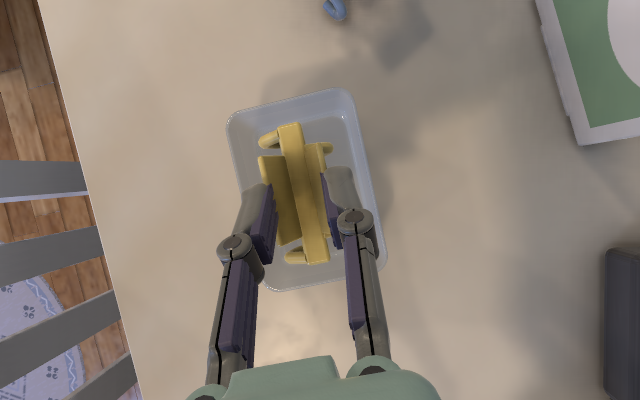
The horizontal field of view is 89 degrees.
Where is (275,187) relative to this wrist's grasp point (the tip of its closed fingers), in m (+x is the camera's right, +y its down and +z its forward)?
(-0.011, -0.010, 0.012)

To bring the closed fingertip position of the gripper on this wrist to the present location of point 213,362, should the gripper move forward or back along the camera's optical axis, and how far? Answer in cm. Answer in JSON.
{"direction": "back", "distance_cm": 5.3}

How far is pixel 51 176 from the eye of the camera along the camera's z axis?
1.027ft

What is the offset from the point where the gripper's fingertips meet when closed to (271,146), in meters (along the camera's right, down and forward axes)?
(-0.017, -0.032, 0.039)

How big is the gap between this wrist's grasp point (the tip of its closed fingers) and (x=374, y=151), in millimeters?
105

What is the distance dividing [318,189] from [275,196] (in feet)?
0.06

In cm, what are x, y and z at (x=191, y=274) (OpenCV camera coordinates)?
(-9.2, 5.3, 23.1)

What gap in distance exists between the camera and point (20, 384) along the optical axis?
1.12 meters

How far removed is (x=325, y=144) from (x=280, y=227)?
4.7 cm

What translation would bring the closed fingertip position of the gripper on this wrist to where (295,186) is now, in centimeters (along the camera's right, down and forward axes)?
(-0.3, -1.1, 2.3)

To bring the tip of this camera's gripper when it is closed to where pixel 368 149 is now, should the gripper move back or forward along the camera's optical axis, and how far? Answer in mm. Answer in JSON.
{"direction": "forward", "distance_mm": 87}

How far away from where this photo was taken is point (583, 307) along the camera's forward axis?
0.21 m

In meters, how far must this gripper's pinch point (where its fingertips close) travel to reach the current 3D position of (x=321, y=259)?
0.03

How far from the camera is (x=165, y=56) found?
22.1 cm

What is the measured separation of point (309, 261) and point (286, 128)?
0.207 feet

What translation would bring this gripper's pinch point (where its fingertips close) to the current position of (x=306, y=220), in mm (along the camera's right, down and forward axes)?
(2, 5, 23)

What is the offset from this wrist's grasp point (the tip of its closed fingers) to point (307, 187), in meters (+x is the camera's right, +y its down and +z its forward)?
(0.002, -0.010, 0.022)

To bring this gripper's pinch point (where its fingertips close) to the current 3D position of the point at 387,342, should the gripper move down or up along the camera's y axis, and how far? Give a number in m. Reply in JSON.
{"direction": "down", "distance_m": 0.027}

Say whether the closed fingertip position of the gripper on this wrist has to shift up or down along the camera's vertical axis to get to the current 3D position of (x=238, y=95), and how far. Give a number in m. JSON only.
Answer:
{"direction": "up", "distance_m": 0.075}

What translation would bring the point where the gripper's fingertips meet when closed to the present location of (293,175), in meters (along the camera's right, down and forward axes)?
(-0.004, -0.016, 0.023)
